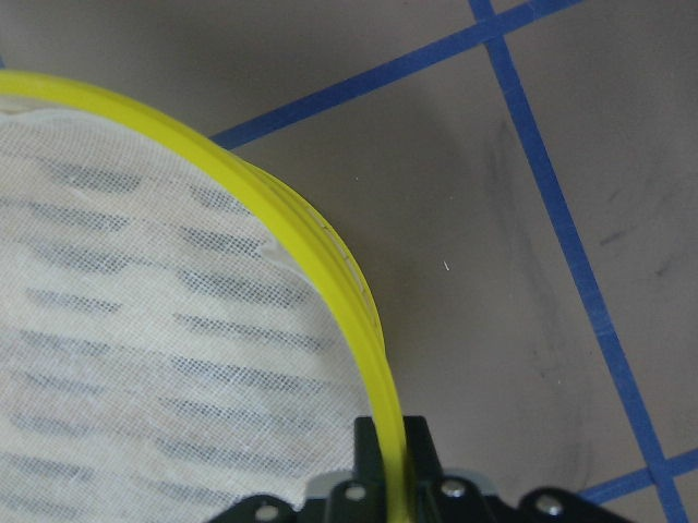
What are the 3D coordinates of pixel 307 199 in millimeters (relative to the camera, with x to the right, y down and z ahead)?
(-25, -30, 257)

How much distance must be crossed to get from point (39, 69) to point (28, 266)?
0.147m

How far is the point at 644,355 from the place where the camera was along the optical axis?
0.826 feet

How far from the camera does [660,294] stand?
9.85 inches

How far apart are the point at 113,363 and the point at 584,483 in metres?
0.230

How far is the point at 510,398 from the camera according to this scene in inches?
10.07

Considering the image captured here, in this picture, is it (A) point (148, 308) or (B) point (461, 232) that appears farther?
(B) point (461, 232)

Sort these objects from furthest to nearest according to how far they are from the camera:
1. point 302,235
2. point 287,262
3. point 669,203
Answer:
point 669,203 > point 287,262 > point 302,235

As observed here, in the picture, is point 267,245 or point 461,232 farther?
point 461,232

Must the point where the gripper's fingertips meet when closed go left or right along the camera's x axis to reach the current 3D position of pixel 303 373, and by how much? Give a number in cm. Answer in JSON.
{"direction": "left", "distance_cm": 2.8}

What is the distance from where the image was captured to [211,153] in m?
0.129

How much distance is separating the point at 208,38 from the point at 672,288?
0.265 m

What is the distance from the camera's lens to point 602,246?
0.822 ft

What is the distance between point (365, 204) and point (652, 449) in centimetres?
19.1

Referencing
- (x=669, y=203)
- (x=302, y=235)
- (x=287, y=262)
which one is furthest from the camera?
(x=669, y=203)

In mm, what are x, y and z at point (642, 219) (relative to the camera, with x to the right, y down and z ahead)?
(142, -19, 249)

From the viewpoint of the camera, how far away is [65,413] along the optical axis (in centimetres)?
17.3

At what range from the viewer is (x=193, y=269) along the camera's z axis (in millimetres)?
164

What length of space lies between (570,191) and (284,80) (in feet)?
0.506

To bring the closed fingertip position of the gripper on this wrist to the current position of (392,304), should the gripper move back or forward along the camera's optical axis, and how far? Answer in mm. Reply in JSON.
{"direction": "forward", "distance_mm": 97}

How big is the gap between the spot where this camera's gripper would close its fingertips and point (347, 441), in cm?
1.4

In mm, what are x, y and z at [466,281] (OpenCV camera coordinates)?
(56, 12, 255)

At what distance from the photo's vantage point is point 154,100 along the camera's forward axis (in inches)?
10.19

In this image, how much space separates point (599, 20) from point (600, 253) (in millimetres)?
115

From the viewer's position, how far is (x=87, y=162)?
0.157 m

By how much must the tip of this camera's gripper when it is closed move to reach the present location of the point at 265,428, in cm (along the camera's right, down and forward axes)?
(-4.0, -0.4, 0.6)

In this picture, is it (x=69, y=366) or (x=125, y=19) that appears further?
(x=125, y=19)
